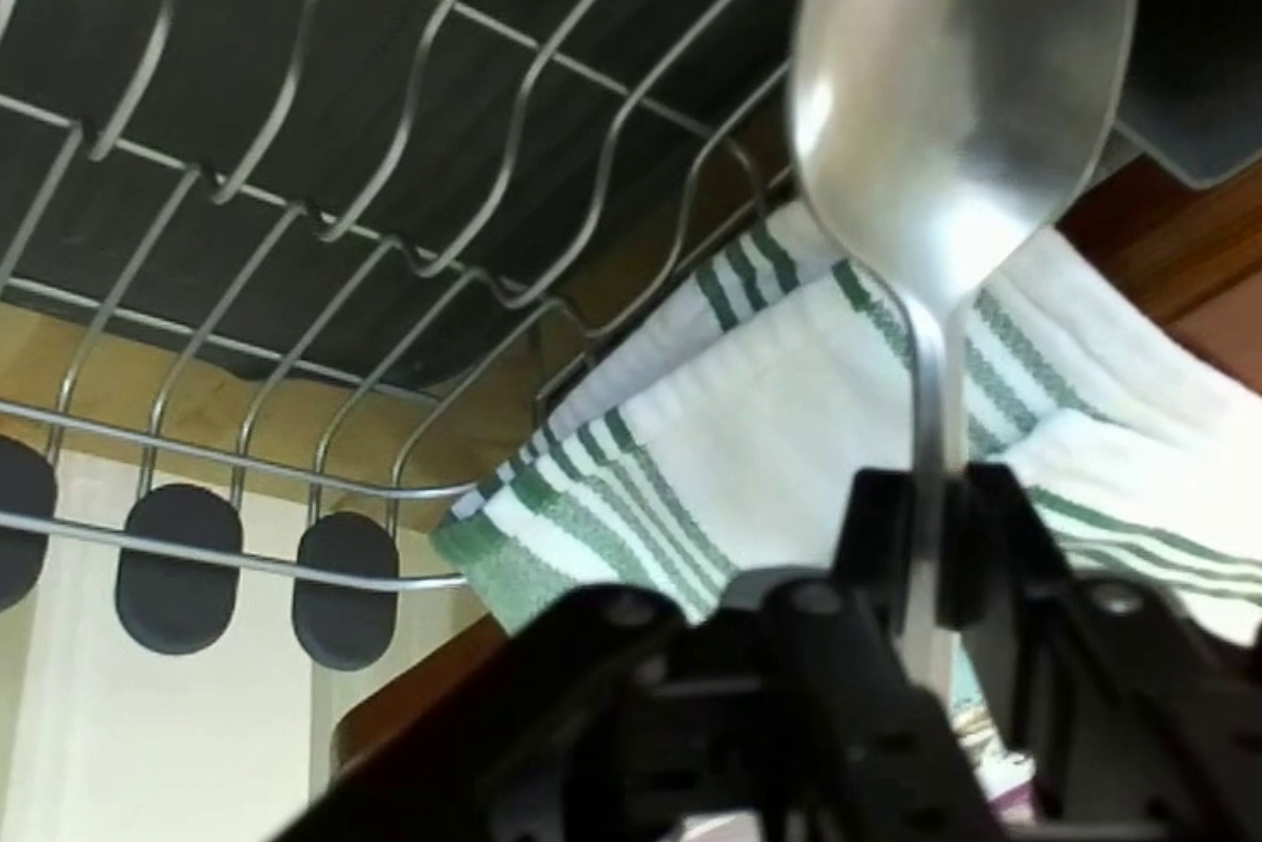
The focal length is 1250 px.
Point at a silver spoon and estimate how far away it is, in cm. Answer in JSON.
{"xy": [969, 12], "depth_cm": 15.6}
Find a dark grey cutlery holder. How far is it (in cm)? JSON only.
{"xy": [1254, 12], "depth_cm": 23.1}
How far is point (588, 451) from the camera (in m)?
0.382
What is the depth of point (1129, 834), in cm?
9.6
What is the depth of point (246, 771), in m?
1.872
